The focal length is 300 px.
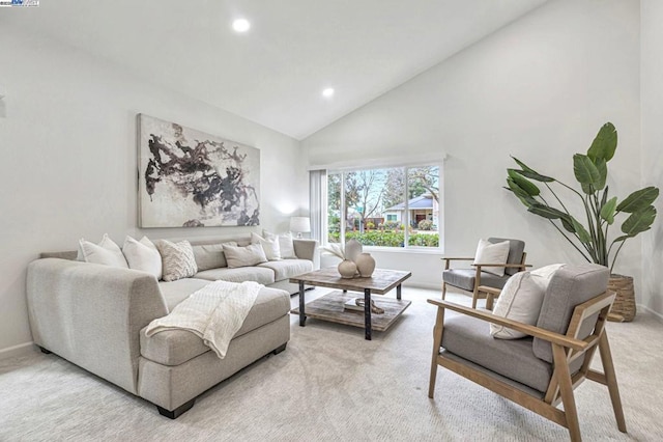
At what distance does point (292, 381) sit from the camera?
1980 millimetres

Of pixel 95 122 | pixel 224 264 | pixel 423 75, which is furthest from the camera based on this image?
pixel 423 75

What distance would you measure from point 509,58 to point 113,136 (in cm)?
505

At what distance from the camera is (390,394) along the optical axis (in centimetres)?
183

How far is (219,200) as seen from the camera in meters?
4.14

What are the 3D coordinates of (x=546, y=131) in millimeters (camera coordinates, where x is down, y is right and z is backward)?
(-1186, 2845, -3912)

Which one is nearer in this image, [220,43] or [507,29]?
[220,43]

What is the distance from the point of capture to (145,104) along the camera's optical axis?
330 centimetres

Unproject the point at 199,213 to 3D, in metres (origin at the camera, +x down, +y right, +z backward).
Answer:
(-0.10, -1.74, -3.88)

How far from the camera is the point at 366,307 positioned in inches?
105

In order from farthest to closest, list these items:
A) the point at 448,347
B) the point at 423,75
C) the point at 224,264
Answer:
the point at 423,75 → the point at 224,264 → the point at 448,347

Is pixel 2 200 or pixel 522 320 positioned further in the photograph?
pixel 2 200

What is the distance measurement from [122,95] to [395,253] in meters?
4.19

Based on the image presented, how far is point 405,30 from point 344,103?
61.0 inches

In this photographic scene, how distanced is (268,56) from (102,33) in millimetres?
1589

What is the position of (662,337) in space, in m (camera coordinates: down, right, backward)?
(1.07, 3.04, -2.71)

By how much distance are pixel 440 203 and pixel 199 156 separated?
358 cm

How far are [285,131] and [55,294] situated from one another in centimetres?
406

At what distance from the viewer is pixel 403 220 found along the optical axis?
5035 millimetres

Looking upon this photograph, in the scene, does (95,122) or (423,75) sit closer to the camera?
(95,122)

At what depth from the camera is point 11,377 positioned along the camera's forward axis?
6.72 feet

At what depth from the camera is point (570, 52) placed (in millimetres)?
3783

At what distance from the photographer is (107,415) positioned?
64.6 inches
